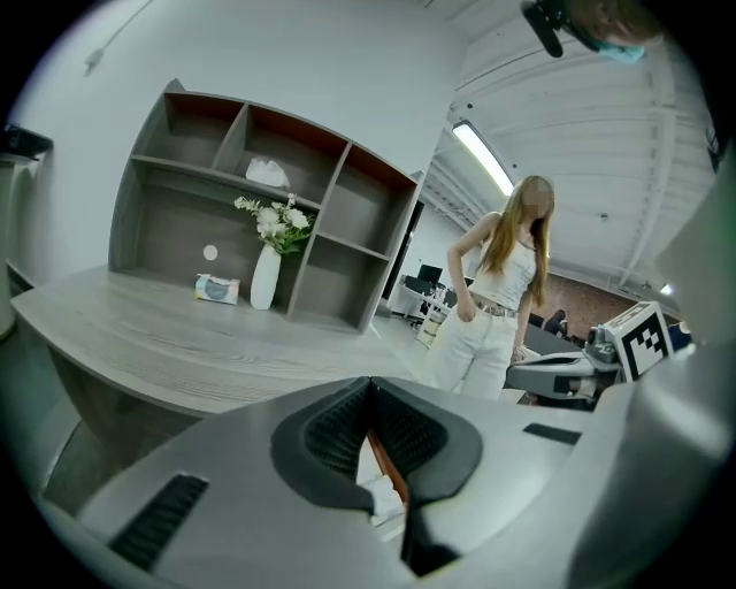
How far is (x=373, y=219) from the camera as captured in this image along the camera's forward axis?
0.592 meters

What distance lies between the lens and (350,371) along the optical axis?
36.3 cm

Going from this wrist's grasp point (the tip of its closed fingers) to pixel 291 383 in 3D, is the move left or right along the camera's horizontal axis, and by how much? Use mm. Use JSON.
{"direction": "left", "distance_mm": 140}

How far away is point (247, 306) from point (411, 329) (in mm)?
3156

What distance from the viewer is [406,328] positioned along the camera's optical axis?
10.766 ft

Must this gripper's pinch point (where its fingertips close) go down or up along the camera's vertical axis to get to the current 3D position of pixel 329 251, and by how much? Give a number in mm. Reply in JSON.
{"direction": "up", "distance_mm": 203}

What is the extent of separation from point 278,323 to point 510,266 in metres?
0.854

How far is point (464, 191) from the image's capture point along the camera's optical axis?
2.482m

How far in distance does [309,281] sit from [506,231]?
806 millimetres

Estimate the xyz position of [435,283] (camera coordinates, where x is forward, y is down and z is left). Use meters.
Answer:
(2.921, -0.202, -1.167)

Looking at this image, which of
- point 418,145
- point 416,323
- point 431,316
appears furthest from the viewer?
point 416,323

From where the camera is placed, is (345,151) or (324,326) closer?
(345,151)

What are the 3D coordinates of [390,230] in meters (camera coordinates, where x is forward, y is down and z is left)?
(0.580, -0.225, -0.076)

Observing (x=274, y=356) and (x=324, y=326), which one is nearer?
(x=274, y=356)

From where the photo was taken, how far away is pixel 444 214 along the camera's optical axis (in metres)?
3.498

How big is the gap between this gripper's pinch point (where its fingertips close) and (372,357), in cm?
36.5

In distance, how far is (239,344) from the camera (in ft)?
0.968

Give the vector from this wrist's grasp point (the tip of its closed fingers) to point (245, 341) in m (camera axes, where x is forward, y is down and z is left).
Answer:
(0.203, 0.043, 0.265)

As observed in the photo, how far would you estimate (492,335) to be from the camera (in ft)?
2.015

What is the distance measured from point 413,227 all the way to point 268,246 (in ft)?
11.472

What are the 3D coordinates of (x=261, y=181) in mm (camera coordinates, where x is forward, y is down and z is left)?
(341, -280, 262)

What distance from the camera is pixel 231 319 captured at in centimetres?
35.9

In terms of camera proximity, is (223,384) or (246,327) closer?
(223,384)

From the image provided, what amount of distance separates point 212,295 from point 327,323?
1.163 ft

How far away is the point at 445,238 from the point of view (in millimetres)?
3772

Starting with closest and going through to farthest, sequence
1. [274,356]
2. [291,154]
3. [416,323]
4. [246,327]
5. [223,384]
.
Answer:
[223,384] < [274,356] < [246,327] < [291,154] < [416,323]

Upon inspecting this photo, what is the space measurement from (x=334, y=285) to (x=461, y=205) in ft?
12.180
